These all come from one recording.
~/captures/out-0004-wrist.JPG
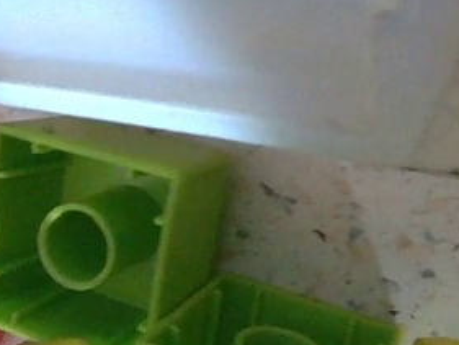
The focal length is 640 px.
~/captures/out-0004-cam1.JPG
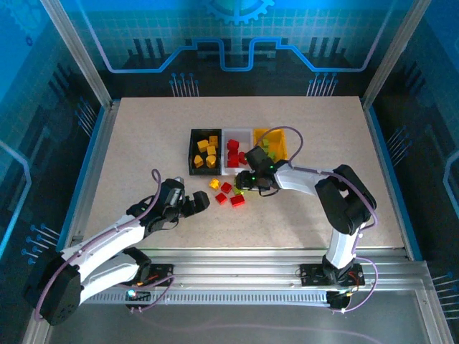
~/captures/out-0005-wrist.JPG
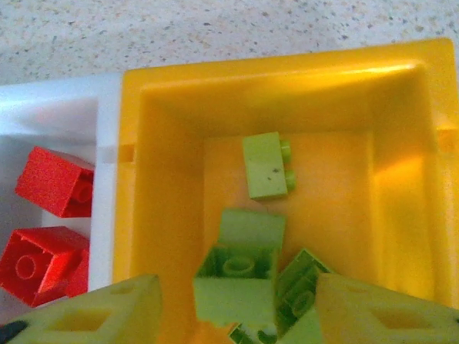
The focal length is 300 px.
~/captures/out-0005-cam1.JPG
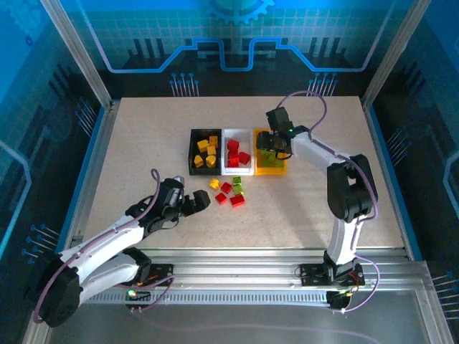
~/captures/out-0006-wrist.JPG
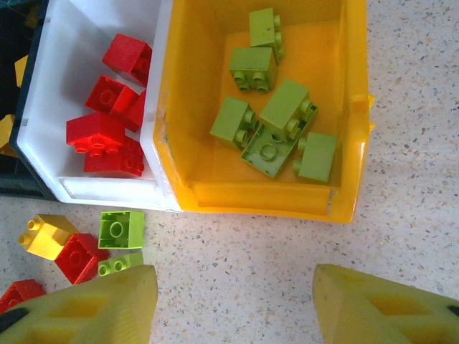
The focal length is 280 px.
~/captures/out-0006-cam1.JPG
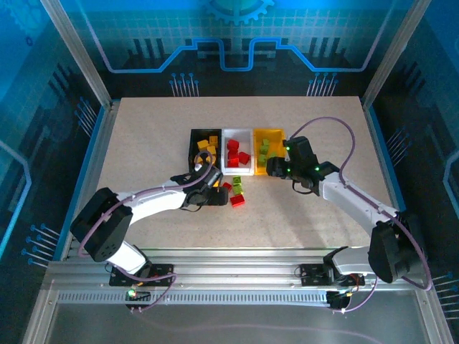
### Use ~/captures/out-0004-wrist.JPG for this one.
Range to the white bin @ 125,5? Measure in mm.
66

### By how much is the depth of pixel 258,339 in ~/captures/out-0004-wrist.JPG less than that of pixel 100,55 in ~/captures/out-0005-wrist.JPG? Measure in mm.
125

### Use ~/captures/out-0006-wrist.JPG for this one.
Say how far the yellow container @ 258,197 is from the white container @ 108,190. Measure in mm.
123

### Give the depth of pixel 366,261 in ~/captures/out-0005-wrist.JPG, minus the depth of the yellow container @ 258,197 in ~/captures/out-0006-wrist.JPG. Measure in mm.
-25

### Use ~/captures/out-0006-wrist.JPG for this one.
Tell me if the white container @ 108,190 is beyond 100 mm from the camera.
yep

